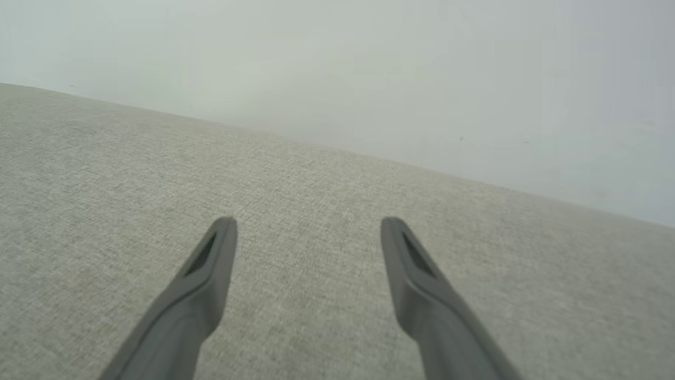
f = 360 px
**Question:** How far does the pale wall at x=351, y=35 lie from the point of view of this shot (inches)? Return JSON.
**Answer:** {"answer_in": 17.6}

**Question:** How far back from the lens is the point at x=552, y=125 (inches)? Return JSON.
**Answer:** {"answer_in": 16.5}

**Question:** Taking 10 in as the threshold, is the point at x=583, y=374 beyond it from the camera? Return JSON.
**Answer:** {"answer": false}

**Question:** What's the distance to the point at x=182, y=360 from the camera position (inches)? Return JSON.
**Answer:** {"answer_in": 2.7}

**Question:** How far off is the point at x=251, y=336 from whoever took this picture (inches)? Return JSON.
**Answer:** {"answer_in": 4.6}

**Question:** Guess how far the point at x=480, y=51 is from the lens. [inches] Return JSON.
**Answer:** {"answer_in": 16.2}

**Question:** If I'm looking through this camera, how far away is the point at x=456, y=245 (inches)? Return JSON.
**Answer:** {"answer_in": 7.1}

**Question:** how far away is the point at x=480, y=51 from the point at x=251, y=336
[inches] Return JSON.
**Answer:** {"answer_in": 15.8}

